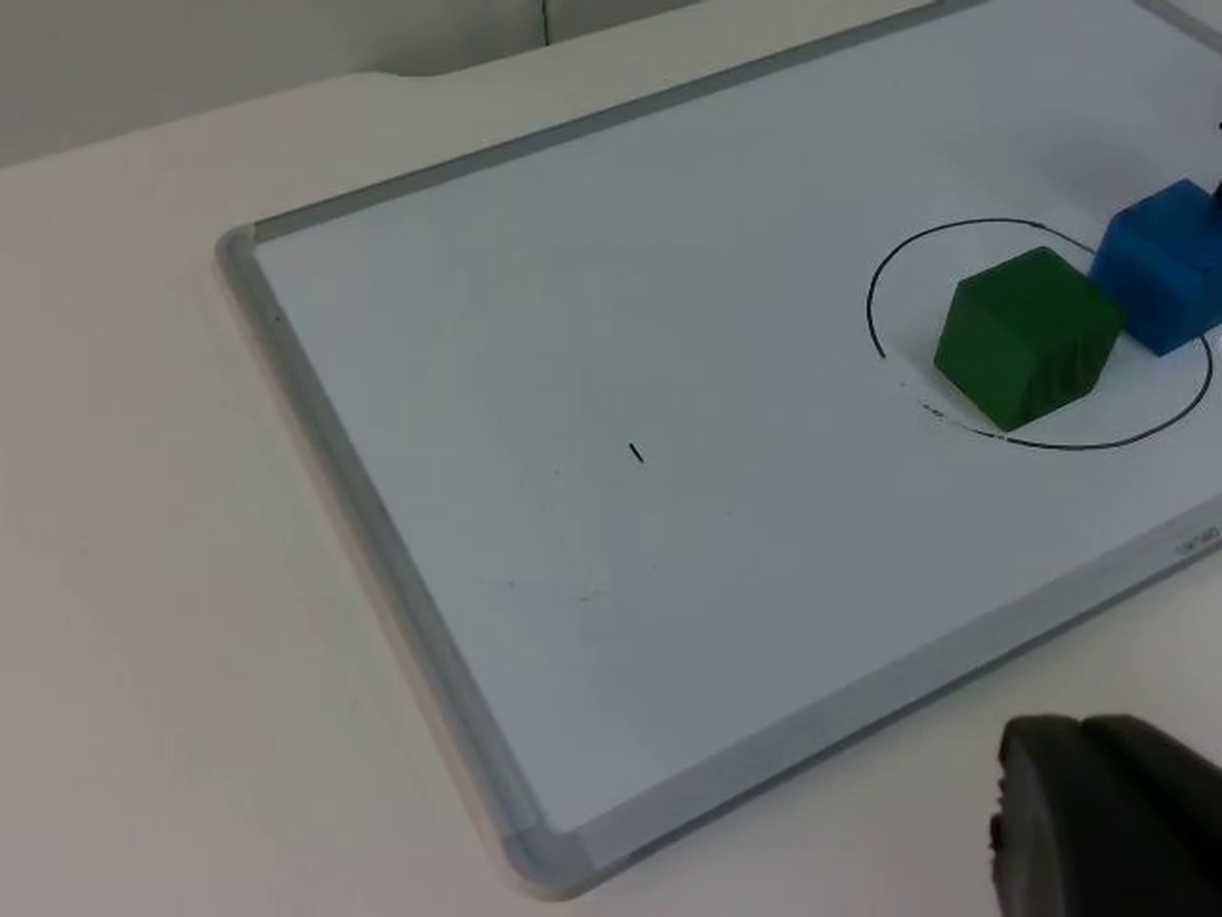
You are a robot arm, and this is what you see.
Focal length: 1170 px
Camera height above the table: 15in.
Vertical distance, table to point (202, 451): 0in.
